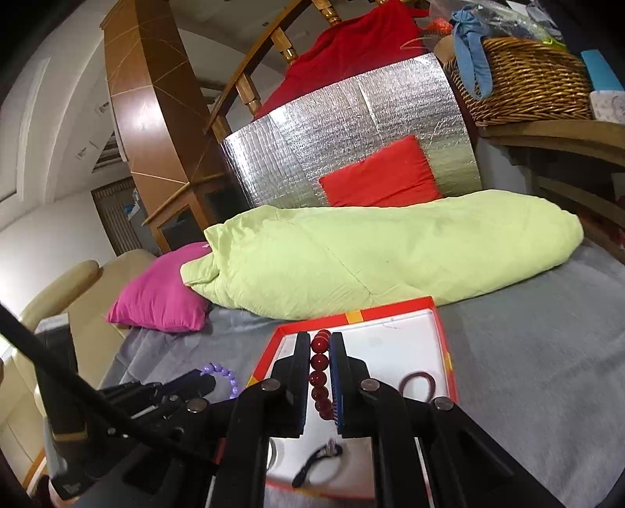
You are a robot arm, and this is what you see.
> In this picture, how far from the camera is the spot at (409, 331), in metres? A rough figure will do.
Looking through the camera, the spot at (409, 331) is about 0.32 m away.
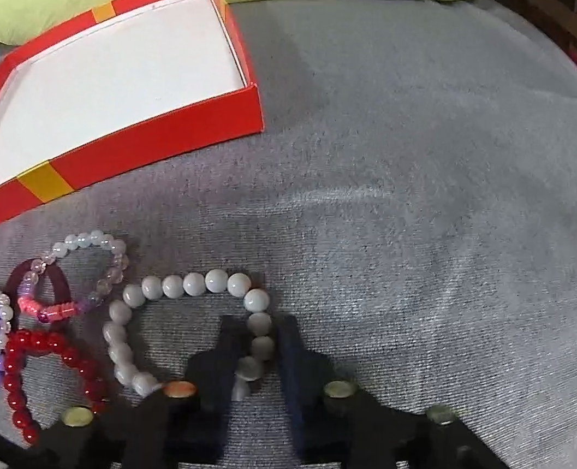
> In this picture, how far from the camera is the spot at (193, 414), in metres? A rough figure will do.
Looking through the camera, the spot at (193, 414) is about 0.07 m away.
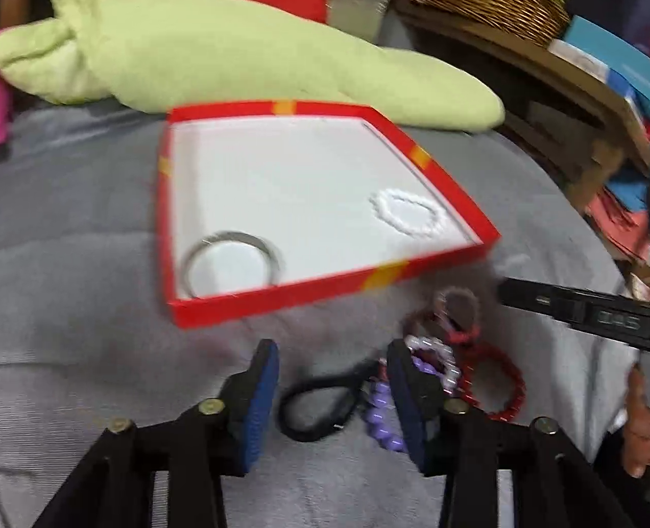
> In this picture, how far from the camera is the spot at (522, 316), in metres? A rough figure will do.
Looking through the camera, the spot at (522, 316) is about 0.23 m away.
